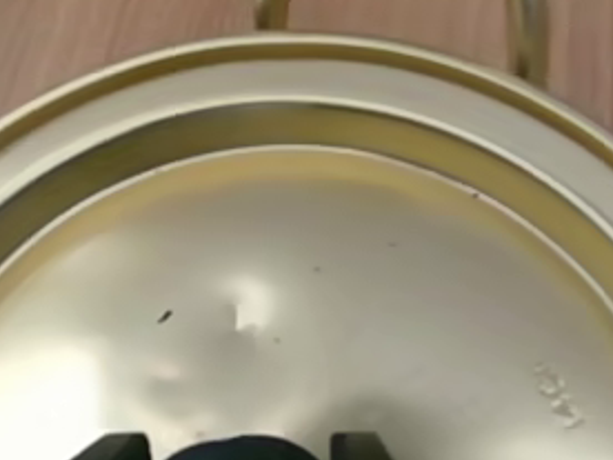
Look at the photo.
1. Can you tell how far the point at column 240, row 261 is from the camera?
Depth: 5.7 inches.
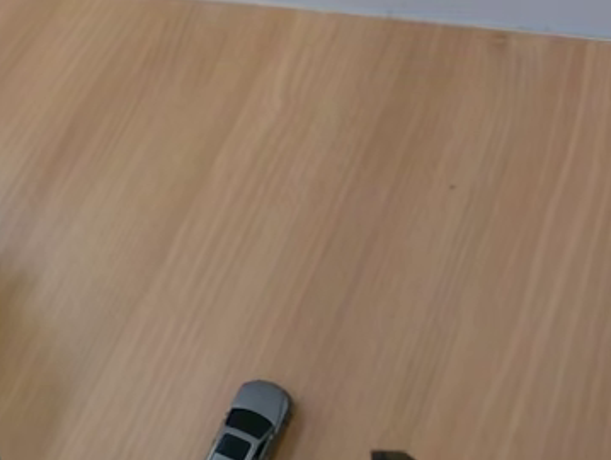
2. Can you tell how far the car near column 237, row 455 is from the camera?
Depth: 10.9 inches.
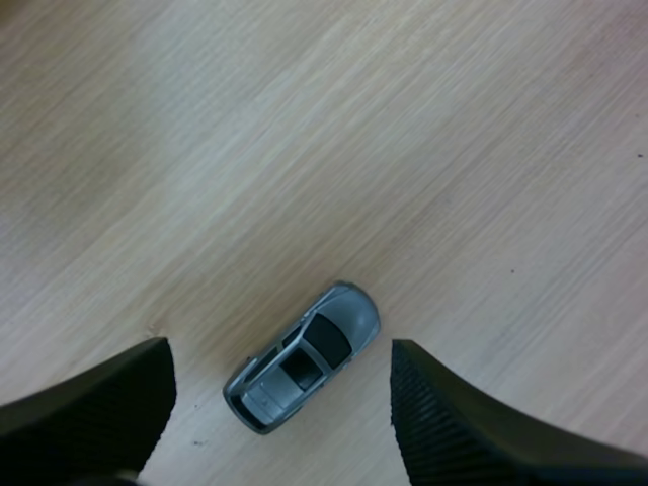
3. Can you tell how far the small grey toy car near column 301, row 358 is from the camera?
Depth: 5.5 inches.
